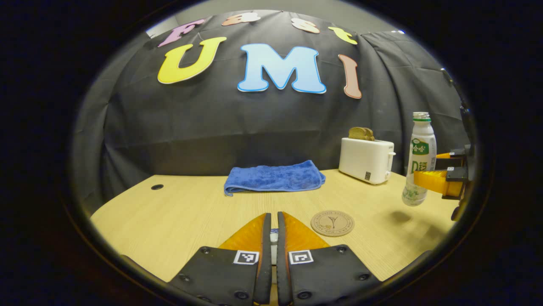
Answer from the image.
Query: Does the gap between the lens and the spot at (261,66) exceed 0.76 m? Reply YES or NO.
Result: NO
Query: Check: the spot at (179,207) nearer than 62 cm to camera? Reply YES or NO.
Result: YES
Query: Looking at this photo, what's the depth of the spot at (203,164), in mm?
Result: 533 mm
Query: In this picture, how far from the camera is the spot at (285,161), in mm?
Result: 575 mm
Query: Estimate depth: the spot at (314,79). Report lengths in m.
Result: 0.507 m
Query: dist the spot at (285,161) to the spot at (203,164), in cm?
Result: 36.0 cm
